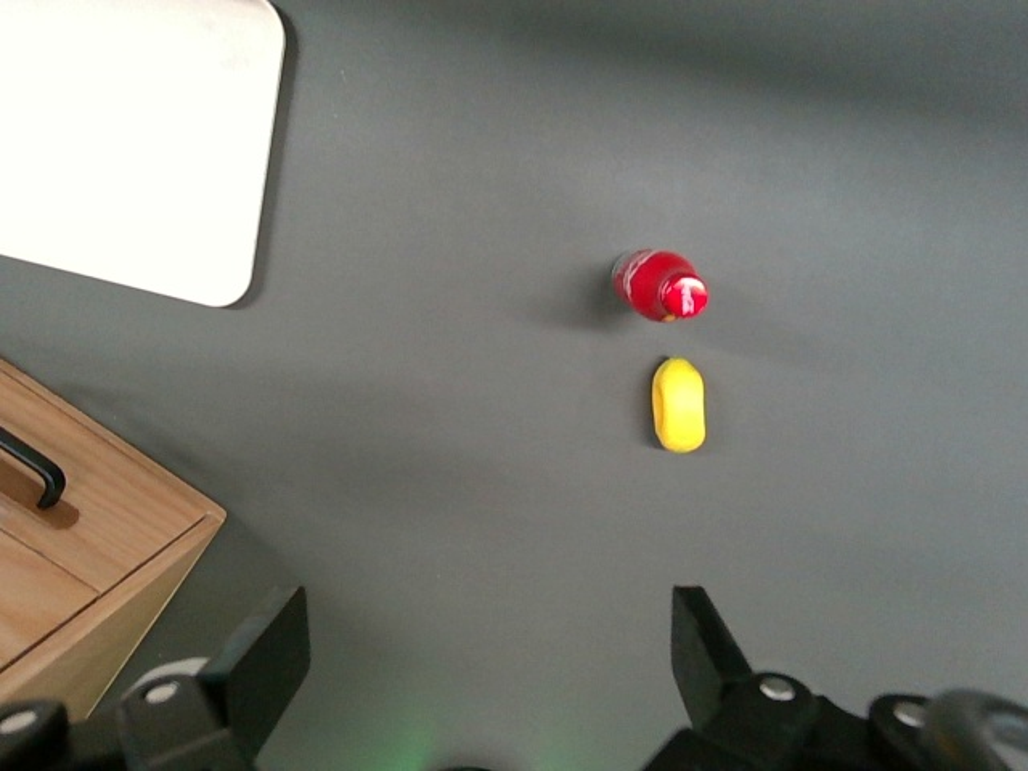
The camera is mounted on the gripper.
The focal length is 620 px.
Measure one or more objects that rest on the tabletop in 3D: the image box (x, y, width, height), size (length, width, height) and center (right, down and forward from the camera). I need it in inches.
red bottle: [612, 249, 96, 72], [1.7, 1.6, 6.9], [3.8, -3.1, 18.1] in
yellow block: [652, 358, 53, 95], [3.2, 1.7, 1.7], [5.6, 0.6, 21.5] in

